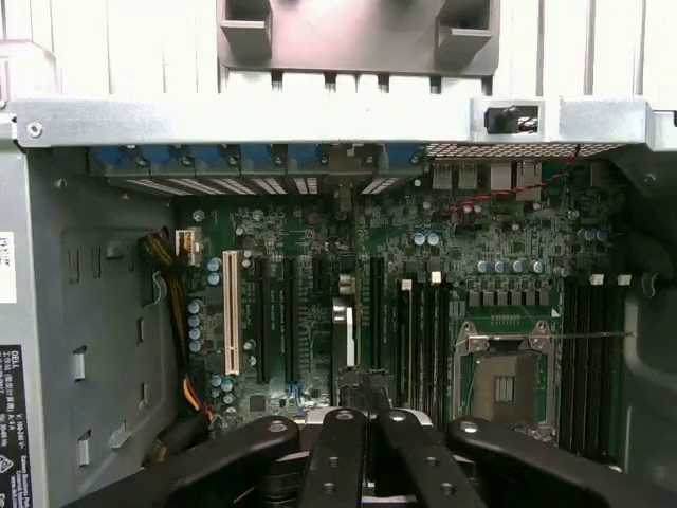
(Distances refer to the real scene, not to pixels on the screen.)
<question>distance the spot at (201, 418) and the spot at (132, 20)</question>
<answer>28.8 centimetres.</answer>
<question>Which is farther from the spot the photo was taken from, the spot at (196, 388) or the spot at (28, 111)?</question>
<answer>The spot at (196, 388).</answer>
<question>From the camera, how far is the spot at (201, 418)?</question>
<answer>25.0 centimetres.</answer>
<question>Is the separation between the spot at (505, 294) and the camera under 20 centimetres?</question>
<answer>No.</answer>
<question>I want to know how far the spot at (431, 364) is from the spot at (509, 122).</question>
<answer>20.1 centimetres.</answer>
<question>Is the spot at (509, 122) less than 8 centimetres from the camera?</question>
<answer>No.</answer>
